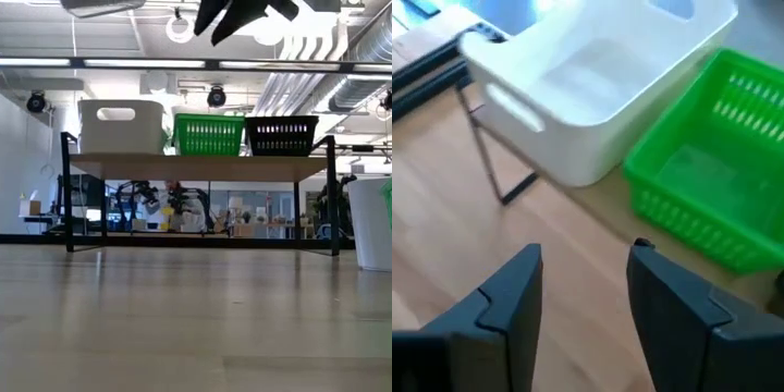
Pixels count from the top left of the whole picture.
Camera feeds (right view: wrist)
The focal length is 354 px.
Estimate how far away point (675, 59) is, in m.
0.348
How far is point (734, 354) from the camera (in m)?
0.054
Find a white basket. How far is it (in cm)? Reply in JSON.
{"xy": [591, 75], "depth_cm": 36.7}
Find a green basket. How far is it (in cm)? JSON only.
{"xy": [744, 152], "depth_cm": 30.7}
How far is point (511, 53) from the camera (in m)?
0.331
